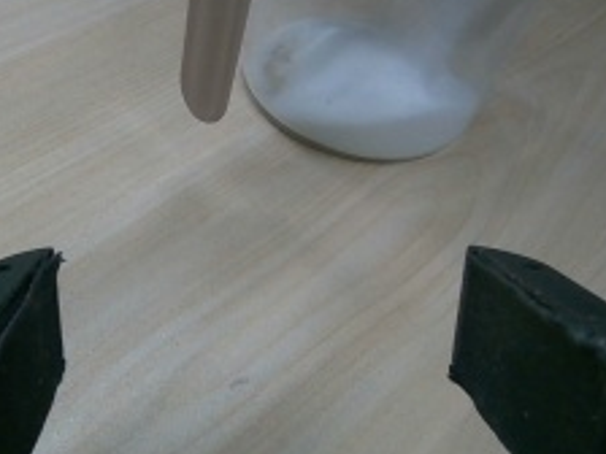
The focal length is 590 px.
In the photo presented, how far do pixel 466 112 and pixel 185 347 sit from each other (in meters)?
0.111

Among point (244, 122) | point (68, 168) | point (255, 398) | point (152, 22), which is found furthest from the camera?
point (152, 22)

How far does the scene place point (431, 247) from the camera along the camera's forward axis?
169 millimetres

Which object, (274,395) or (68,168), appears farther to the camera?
(68,168)

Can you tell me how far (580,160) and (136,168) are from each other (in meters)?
0.143

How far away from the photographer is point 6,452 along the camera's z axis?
0.070 metres

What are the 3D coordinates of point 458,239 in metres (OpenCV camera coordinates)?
(0.043, 0.004, 0.173)

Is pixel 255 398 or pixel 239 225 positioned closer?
pixel 255 398

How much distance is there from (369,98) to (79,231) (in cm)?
8.7

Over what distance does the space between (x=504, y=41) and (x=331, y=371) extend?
0.099 m

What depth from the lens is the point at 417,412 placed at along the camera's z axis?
0.136 meters

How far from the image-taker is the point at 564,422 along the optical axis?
0.073 m

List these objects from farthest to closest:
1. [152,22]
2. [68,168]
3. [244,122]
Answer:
[152,22] > [244,122] > [68,168]

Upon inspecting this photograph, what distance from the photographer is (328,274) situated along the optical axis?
155 millimetres

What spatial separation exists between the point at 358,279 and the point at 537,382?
3.14 inches

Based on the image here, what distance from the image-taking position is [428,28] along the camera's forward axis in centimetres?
15.1

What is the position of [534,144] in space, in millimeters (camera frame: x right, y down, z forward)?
(75, -27, 208)

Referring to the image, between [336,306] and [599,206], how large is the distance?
0.315 ft

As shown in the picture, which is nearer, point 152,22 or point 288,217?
point 288,217

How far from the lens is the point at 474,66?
0.167 m

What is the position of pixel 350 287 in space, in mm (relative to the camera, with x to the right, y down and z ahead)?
(11, 16, 154)

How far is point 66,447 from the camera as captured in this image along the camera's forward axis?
11.2cm

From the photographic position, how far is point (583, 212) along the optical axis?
0.628 feet
